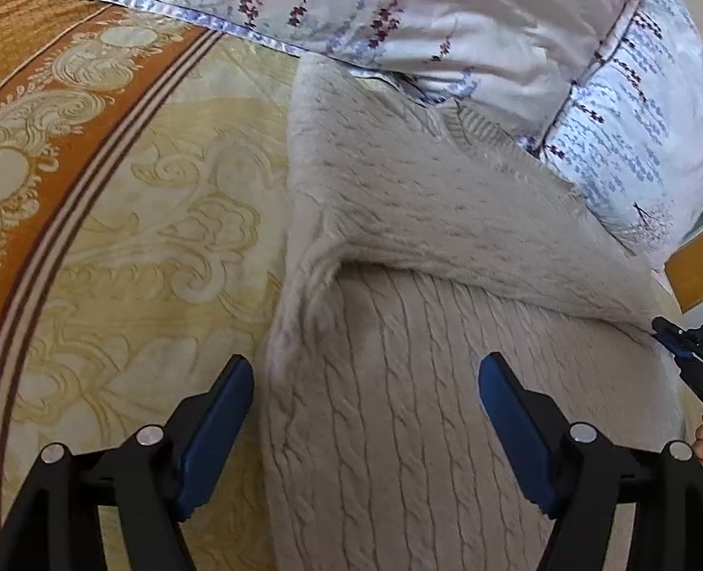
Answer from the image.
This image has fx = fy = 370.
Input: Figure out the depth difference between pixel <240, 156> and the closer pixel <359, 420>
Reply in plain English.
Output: 4.8 cm behind.
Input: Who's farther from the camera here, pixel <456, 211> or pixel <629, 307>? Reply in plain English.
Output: I'd go with pixel <629, 307>.
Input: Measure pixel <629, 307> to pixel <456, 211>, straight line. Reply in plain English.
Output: I get 23.1 cm.
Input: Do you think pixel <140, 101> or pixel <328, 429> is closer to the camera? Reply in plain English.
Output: I'd say pixel <328, 429>.
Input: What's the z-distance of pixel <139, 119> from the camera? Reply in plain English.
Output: Looks like 15.5 cm.
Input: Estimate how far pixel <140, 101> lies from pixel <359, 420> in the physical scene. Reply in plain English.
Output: My estimate is 19.2 cm.
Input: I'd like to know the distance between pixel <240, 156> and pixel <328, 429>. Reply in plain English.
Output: roughly 13.6 cm
